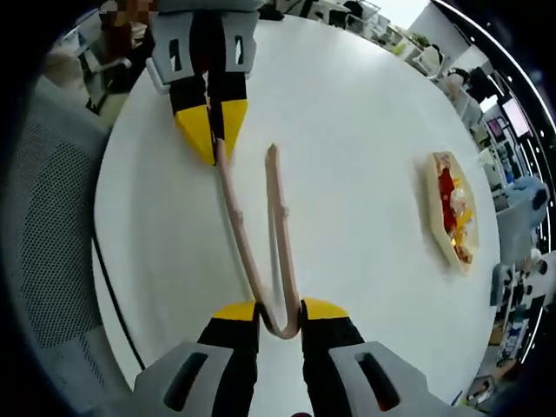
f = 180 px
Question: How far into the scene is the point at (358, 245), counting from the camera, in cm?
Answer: 15.7 cm

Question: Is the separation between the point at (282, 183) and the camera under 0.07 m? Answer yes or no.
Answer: no

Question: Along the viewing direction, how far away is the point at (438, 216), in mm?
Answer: 167 mm

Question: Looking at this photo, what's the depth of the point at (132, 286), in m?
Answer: 0.104 m

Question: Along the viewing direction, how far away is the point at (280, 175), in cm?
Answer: 15.5 cm

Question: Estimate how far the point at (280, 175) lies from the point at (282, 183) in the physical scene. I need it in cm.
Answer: 0.8 cm

